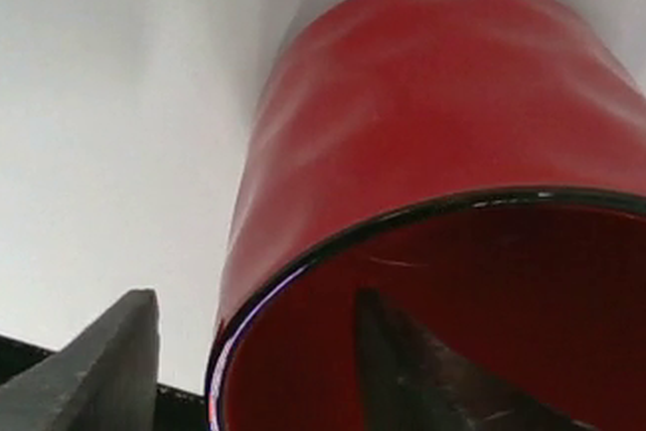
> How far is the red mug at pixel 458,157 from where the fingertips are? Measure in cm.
6.1
